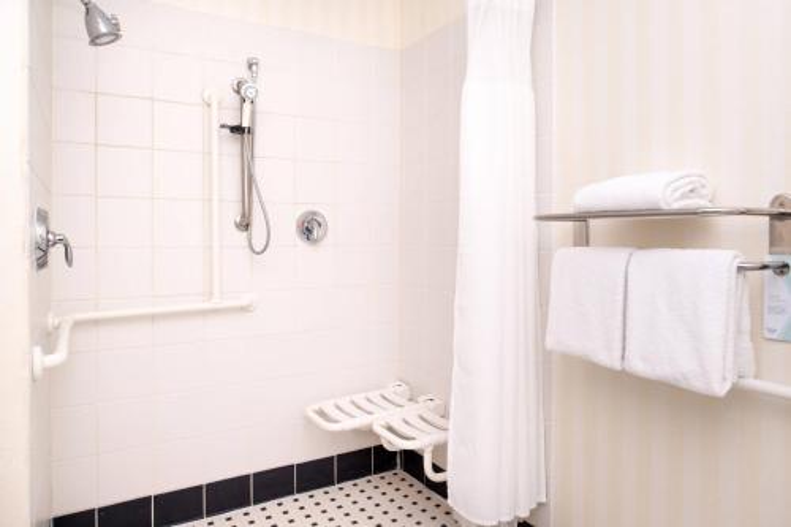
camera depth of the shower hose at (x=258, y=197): 248.1 cm
